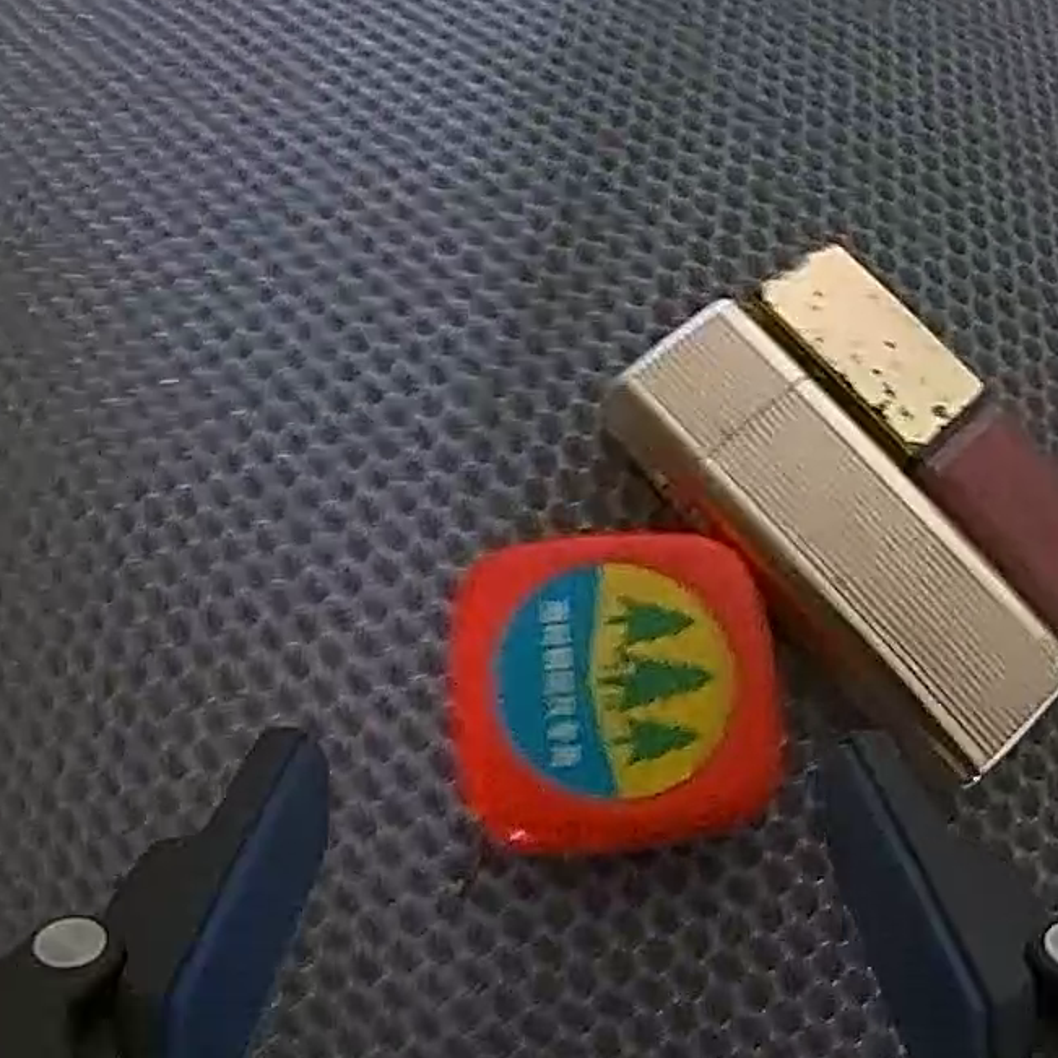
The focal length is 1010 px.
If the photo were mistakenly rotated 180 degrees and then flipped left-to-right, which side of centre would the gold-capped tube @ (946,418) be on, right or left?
right
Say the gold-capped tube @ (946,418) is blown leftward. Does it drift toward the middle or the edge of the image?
the middle
